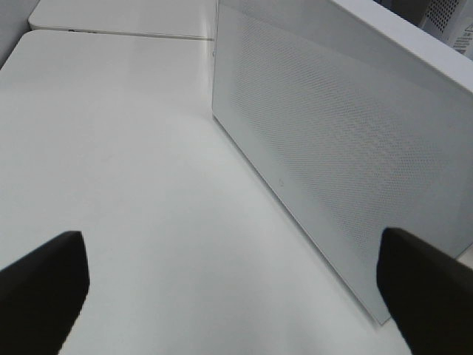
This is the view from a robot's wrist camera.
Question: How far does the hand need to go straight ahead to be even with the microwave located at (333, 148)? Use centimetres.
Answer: ~20.1 centimetres

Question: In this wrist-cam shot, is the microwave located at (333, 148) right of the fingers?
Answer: Yes

